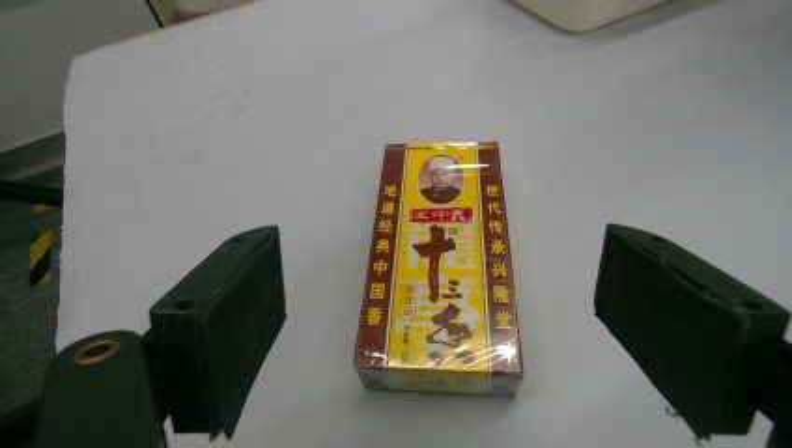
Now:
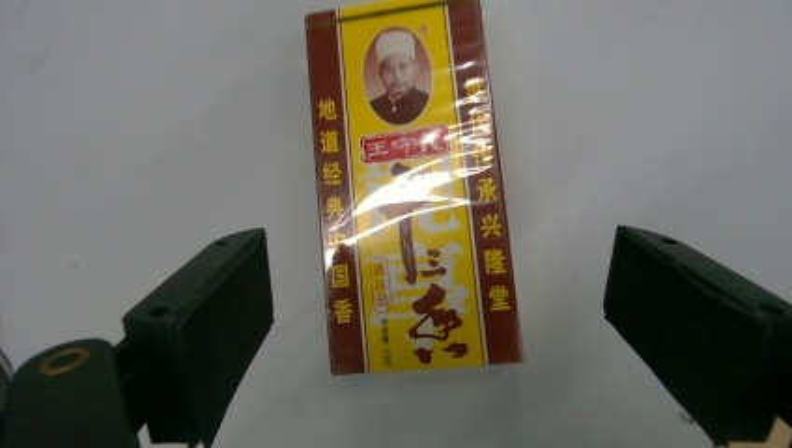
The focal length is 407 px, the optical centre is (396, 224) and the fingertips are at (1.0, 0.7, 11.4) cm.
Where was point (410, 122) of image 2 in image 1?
[446, 203]
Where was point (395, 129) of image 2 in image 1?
[434, 206]
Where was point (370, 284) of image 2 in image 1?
[400, 299]
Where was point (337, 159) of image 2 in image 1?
[391, 218]
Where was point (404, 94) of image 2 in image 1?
[444, 188]
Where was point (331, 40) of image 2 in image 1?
[400, 157]
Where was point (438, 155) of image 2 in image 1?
[463, 223]
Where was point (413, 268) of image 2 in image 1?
[437, 291]
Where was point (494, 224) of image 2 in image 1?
[501, 269]
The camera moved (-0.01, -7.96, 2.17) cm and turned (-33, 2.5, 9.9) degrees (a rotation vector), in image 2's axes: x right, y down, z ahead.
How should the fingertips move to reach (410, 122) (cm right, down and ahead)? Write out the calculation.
In image 1: (446, 203)
Lens distortion: small
With the camera's turn undone = (446, 203) rotated by (33, -2.5, -9.9) degrees = (408, -79)
Parallax in y = -79 − 122 = -201 px
Pixels from centre = -79 − 224 = -303 px
Depth = (focal length × move down − pixels from centre × move ahead) / parallax = (407 × (-7.96) − (-303) × 2.17) / (-201) = (-3239.72 − (-657.51)) / (-201) = -2582.21 / (-201) = 12.8 cm
Right of the camera = (x − centre x) × depth / focal length = (410 − 396) × 12.8 / 407 = 0.4 cm
Down from the camera = (y − centre y) × depth / focal length = (122 − 224) × 12.8 / 407 = -3.2 cm
Offset = (right, down, depth) − fingertips = (0.4, -3.2, 12.8) − (1.0, 0.7, 11.4) = (-0.6, -3.9, 1.4) cm
Between the fingers? no
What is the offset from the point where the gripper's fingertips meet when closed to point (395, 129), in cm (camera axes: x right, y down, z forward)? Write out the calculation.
In image 1: (434, 206)
Lens distortion: small
With the camera's turn undone = (434, 206) rotated by (33, -2.5, -9.9) degrees = (394, -72)
Parallax in y = -72 − 129 = -201 px
Pixels from centre = -72 − 224 = -296 px
Depth = (focal length × move down − pixels from centre × move ahead) / parallax = (407 × (-7.96) − (-296) × 2.17) / (-201) = (-3239.72 − (-642.32)) / (-201) = -2597.4 / (-201) = 12.9 cm
Right of the camera = (x − centre x) × depth / focal length = (395 − 396) × 12.9 / 407 = 0.0 cm
Down from the camera = (y − centre y) × depth / focal length = (129 − 224) × 12.9 / 407 = -3.0 cm
Offset = (right, down, depth) − fingertips = (0.0, -3.0, 12.9) − (1.0, 0.7, 11.4) = (-1.0, -3.7, 1.5) cm
Between the fingers? no
